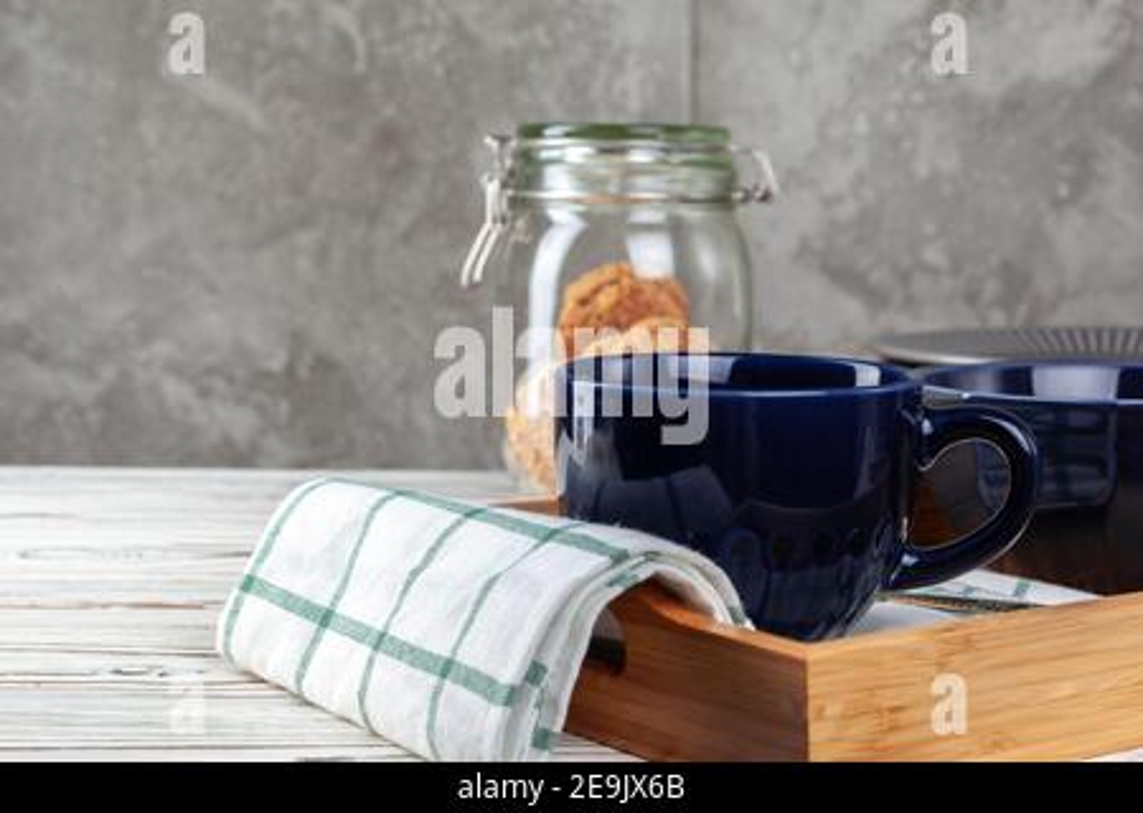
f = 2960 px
What's the biggest dimension of the blue ceramic mug seen at x=781, y=471? -> 13.7 centimeters
For a 8 centimeters opening, is the mug handle seen at x=1002, y=519 narrow enough? Yes or no? -> yes
What's the physical length of the clamp lid on jar seen at x=613, y=174? -> 11.7 centimeters
